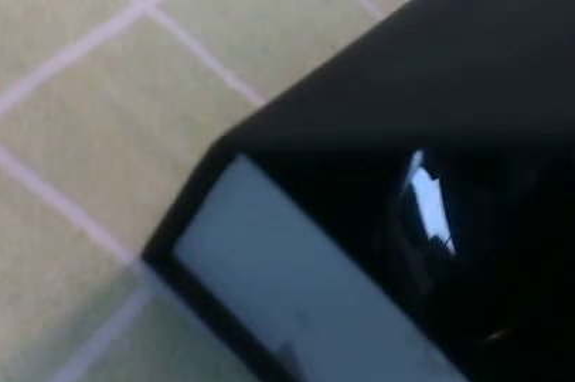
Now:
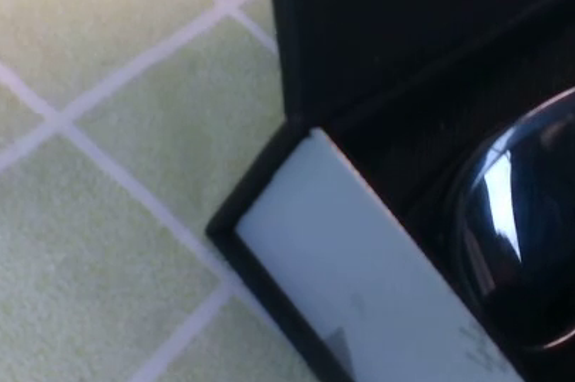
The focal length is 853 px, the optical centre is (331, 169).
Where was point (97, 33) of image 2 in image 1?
[5, 39]
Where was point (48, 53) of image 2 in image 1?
out of view
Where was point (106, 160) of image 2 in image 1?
[18, 166]
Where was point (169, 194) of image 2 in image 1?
[85, 197]
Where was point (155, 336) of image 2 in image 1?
[72, 340]
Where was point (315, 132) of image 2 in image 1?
moved
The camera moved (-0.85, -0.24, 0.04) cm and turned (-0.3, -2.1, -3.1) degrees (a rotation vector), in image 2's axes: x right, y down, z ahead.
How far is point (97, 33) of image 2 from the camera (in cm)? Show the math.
Match in image 1: (5, 39)
Lens distortion: small
Without the rotation = (5, 39) rotated by (0.3, 2.1, 3.1) degrees = (48, 20)
Shift in x = 48 − 97 = -49 px
Pixels from centre = 48 − 331 = -283 px
Depth = (focal length × move right − pixels from centre × move ahead) ÷ shift = (853 × (-0.85) − (-283) × 0.04) ÷ (-49) = (-725.05 − (-11.32)) ÷ (-49) = -713.73 ÷ (-49) = 14.6 cm
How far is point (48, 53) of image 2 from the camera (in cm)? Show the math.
Match in image 1: out of view, so can't triangulate
Depth by eye ≈ 14.6 cm
